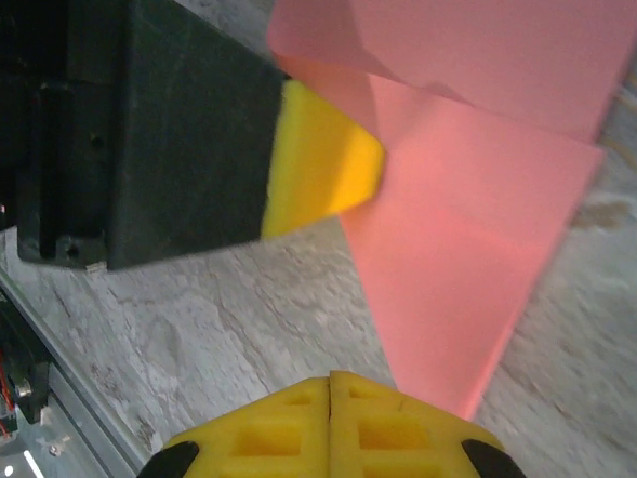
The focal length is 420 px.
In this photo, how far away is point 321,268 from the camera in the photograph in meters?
0.14

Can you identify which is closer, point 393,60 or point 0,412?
point 393,60

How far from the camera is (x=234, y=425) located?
0.230 feet

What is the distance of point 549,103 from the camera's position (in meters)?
0.09

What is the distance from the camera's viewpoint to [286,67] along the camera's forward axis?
5.34 inches

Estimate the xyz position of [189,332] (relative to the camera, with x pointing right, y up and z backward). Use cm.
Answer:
(-5.8, -4.2, -19.1)

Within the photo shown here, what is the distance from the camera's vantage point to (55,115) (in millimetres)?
89

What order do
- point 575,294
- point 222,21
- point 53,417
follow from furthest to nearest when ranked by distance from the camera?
point 53,417, point 222,21, point 575,294

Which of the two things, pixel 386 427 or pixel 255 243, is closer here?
pixel 386 427

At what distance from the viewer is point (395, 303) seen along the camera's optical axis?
122mm

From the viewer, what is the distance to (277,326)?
154 millimetres

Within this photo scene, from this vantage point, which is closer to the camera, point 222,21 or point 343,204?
point 343,204

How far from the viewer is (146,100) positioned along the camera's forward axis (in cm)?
8.4

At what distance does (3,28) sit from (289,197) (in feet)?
0.19

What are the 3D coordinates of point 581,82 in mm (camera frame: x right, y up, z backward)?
(55, 33, -87)

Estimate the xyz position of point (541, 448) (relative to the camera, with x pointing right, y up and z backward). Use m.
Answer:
(0.055, -0.051, -0.102)

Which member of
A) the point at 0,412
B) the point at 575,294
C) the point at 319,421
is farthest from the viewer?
the point at 0,412

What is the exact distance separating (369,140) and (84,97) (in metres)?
0.07

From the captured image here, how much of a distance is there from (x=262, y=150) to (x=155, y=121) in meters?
0.02

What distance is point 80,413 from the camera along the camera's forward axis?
0.29 meters

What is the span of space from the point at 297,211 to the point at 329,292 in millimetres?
48

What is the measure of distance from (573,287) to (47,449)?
1.300 feet

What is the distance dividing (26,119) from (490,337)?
116 mm
